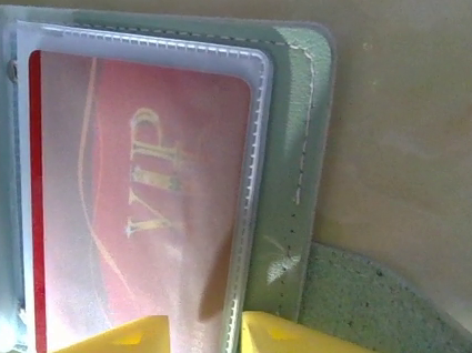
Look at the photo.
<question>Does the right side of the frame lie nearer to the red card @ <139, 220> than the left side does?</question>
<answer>no</answer>
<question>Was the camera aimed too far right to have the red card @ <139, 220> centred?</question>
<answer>yes</answer>
